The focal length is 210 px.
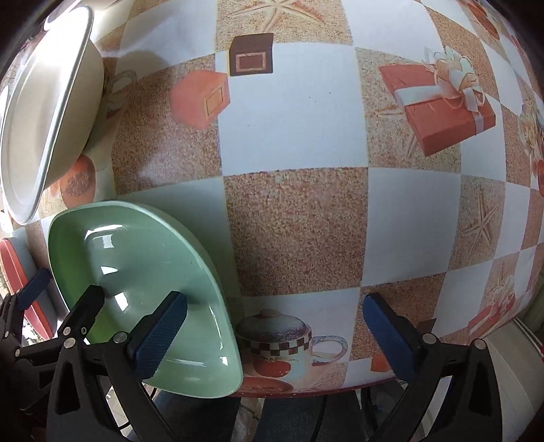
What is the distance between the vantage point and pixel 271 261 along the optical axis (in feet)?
0.629

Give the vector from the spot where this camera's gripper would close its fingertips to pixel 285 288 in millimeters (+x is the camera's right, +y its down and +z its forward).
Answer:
(10, 19, 71)

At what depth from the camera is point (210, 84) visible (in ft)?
0.466

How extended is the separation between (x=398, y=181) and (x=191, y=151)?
183 millimetres

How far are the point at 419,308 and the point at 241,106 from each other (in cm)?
29.2

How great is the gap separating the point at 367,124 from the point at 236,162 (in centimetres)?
11.4

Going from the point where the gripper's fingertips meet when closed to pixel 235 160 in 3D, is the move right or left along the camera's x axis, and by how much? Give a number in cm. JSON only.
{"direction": "left", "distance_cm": 3.2}

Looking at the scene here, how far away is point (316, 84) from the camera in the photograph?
14.0 centimetres

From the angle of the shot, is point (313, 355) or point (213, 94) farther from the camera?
point (313, 355)

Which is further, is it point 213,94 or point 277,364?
point 277,364

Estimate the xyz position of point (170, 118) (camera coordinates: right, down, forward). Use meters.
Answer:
(-0.091, -0.100, 0.152)

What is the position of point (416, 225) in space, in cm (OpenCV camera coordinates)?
(13.9, -0.5, 17.4)

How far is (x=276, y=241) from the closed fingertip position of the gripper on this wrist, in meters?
0.063

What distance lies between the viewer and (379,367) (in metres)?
0.240

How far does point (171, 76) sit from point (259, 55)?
0.267ft

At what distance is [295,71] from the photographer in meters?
0.136

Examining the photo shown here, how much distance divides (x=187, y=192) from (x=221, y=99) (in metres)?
0.086

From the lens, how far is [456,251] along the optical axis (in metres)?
0.180

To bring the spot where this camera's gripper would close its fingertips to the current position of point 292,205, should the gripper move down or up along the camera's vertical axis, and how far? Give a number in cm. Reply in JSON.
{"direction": "up", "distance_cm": 5.8}

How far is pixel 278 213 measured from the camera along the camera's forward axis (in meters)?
0.177

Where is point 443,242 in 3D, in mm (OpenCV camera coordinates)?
(186, 13, 178)

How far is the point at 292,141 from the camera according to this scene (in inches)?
6.21

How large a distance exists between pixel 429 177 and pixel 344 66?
0.421ft

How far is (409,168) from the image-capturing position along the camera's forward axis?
158 mm
